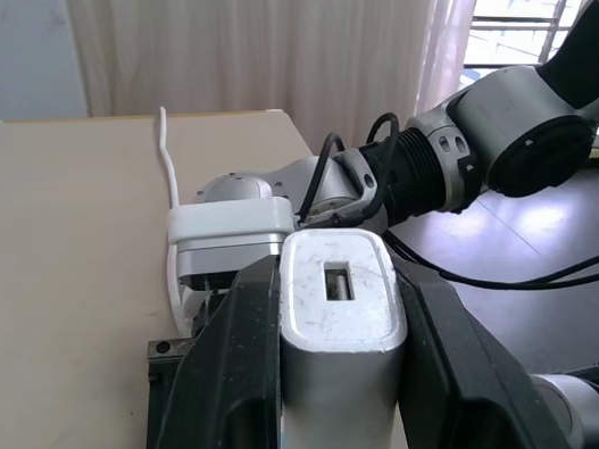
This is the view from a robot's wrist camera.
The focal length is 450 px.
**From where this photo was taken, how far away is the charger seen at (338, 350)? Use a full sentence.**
The camera sees the charger seen at (338, 350) at a depth of 69 mm.

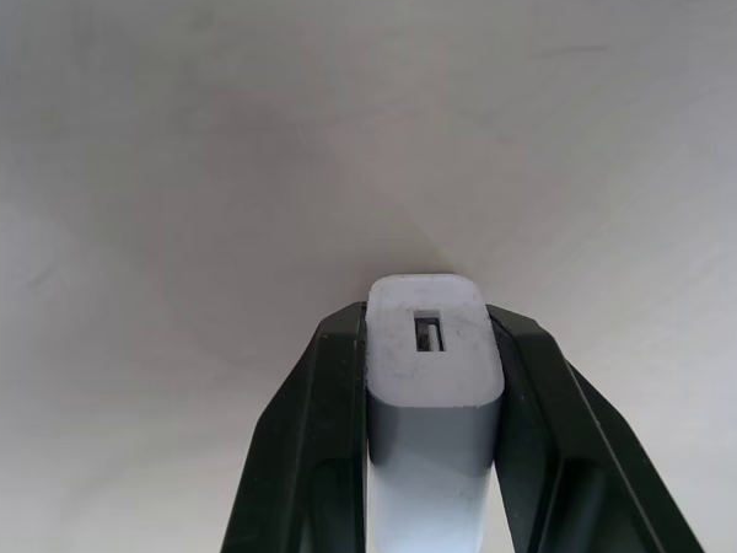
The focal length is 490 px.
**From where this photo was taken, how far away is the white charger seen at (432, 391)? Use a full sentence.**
The camera sees the white charger seen at (432, 391) at a depth of 75 mm.

